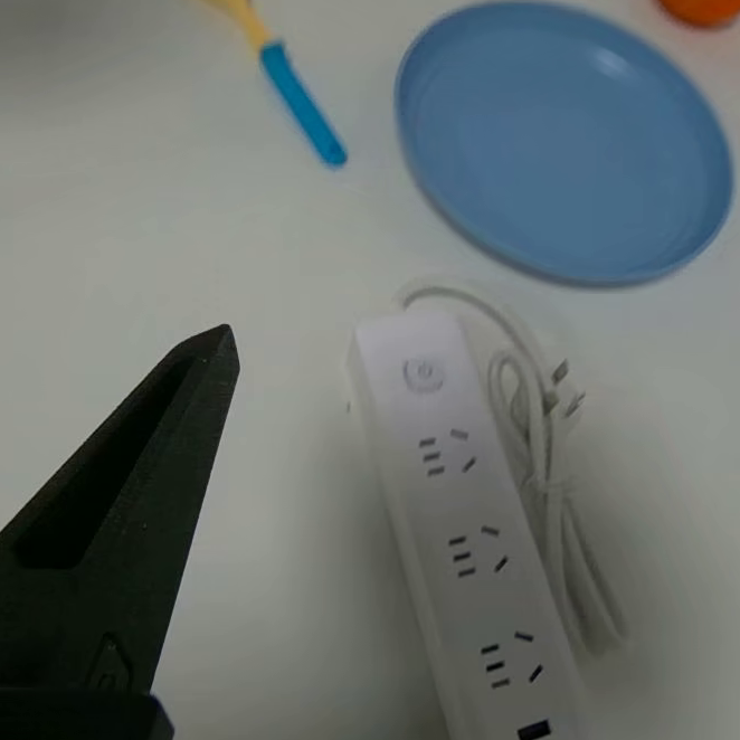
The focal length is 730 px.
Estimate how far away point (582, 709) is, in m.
0.27
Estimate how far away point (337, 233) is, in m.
0.37
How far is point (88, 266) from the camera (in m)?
0.33
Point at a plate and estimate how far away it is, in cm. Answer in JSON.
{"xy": [559, 130], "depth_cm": 43.9}
